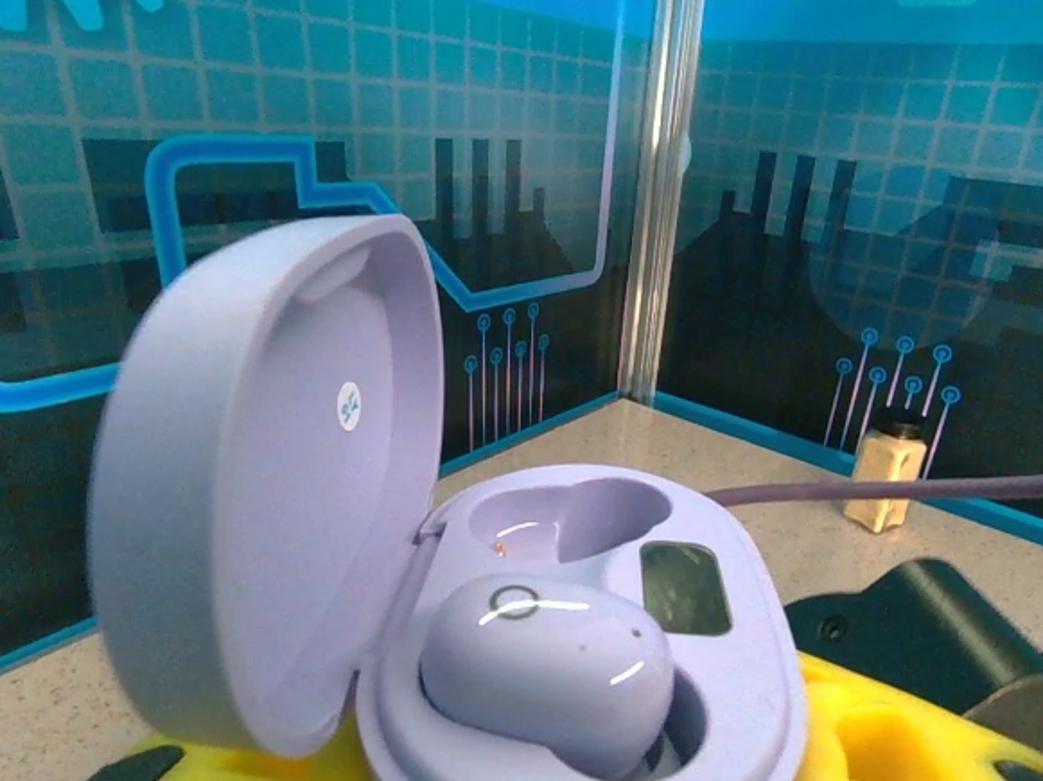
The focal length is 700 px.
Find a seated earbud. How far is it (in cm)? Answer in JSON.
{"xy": [560, 666], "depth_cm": 5.3}
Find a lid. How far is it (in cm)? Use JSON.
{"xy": [264, 471], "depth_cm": 6.3}
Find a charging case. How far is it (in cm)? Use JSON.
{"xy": [273, 559], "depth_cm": 6.3}
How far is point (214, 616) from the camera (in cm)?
4.1
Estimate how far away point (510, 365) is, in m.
0.747
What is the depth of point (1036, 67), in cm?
58.9
